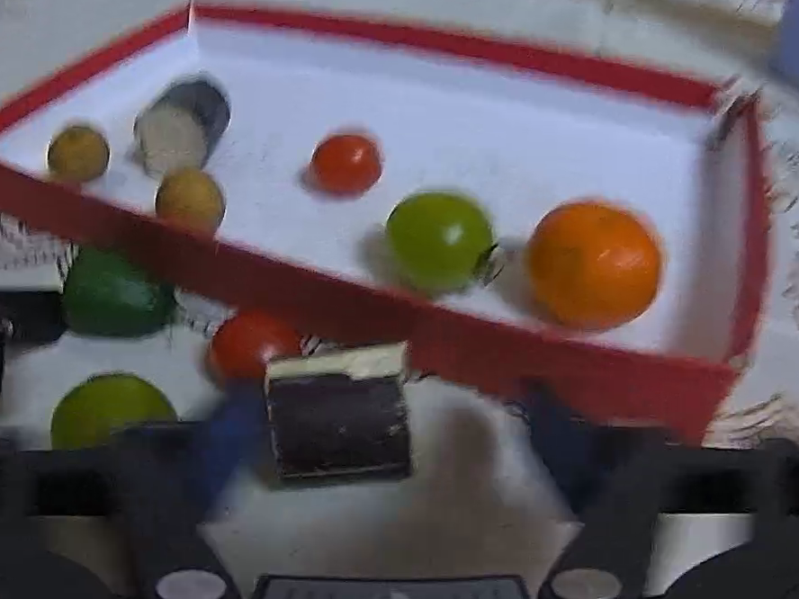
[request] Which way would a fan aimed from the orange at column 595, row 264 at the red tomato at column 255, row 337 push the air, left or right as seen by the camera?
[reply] left
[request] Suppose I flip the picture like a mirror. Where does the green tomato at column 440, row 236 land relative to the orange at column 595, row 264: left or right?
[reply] right
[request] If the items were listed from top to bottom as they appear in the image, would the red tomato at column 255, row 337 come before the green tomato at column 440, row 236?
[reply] no
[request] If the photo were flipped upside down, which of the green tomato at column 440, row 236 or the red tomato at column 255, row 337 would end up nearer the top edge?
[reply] the red tomato
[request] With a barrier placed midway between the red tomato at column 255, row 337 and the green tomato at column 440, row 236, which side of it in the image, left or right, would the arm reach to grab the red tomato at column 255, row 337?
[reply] left
